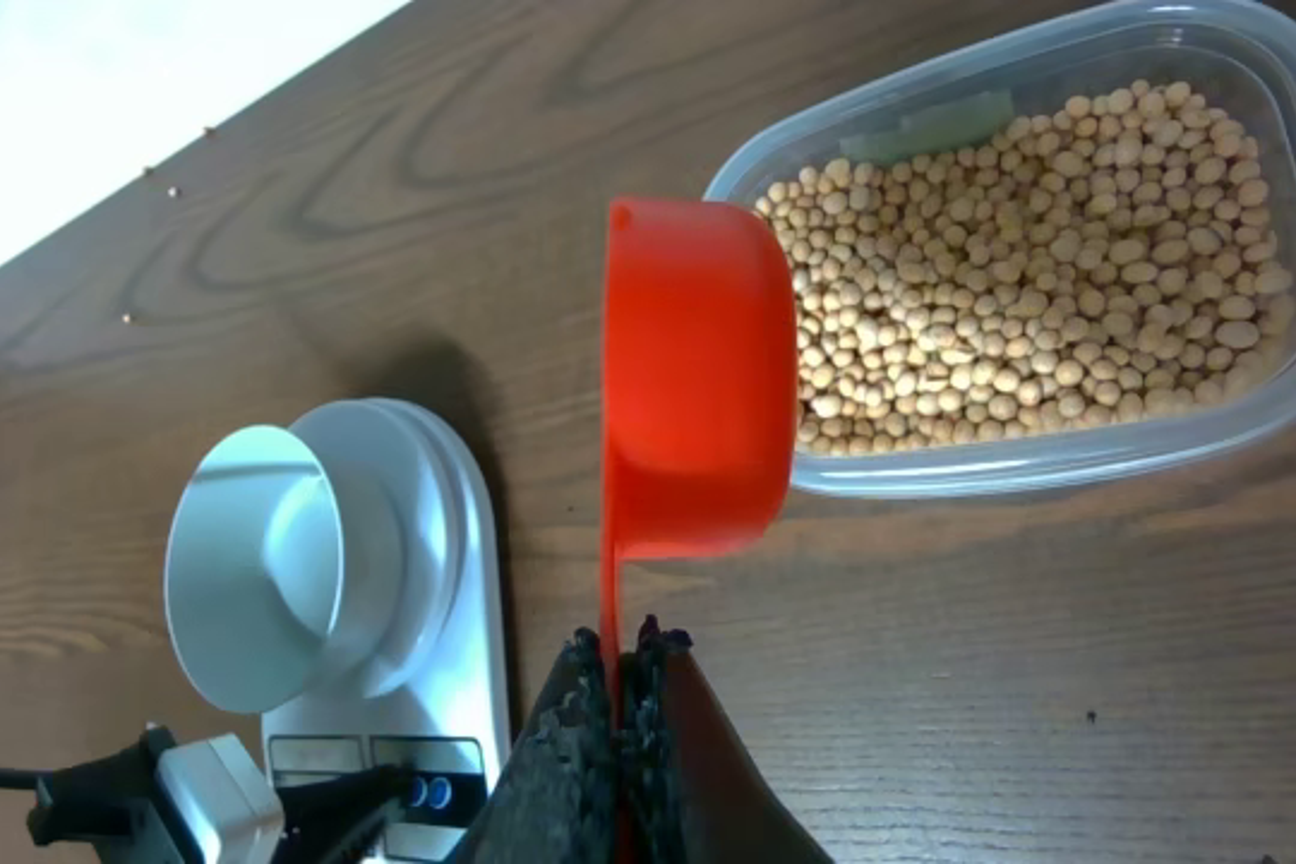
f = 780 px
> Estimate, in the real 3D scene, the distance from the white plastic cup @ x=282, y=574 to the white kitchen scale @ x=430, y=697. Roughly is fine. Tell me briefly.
Just about 10 cm.
